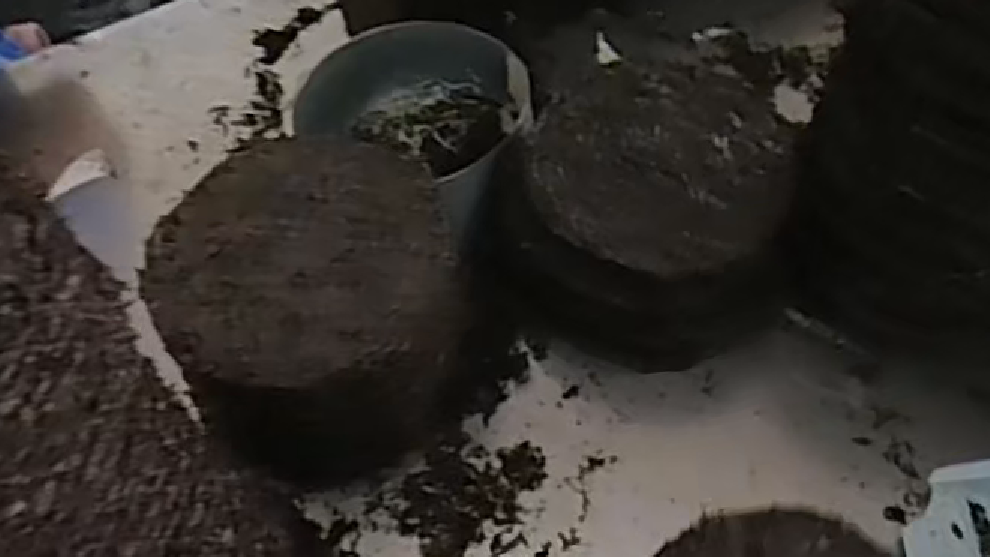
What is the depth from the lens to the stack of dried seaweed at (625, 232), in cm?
71.2
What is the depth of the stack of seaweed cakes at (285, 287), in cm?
66.4
